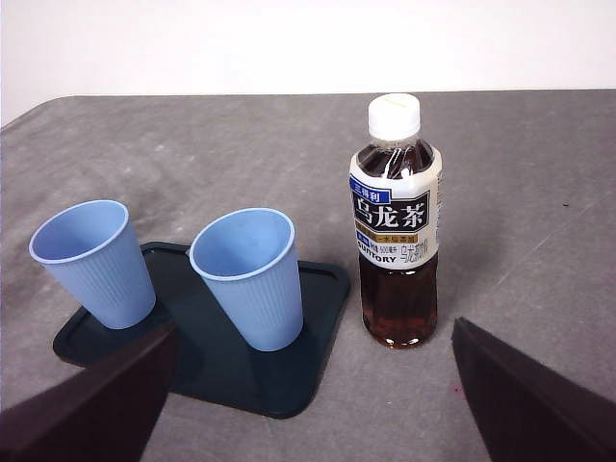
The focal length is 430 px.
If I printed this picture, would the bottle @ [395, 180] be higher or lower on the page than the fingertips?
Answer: higher
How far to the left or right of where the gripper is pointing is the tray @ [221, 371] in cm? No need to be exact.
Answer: left: 8
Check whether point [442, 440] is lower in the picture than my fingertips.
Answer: yep
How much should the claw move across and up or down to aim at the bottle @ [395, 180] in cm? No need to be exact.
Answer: right: 5 / up: 0
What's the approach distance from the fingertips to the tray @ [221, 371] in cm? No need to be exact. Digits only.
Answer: 20
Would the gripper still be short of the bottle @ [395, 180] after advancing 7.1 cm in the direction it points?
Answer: yep
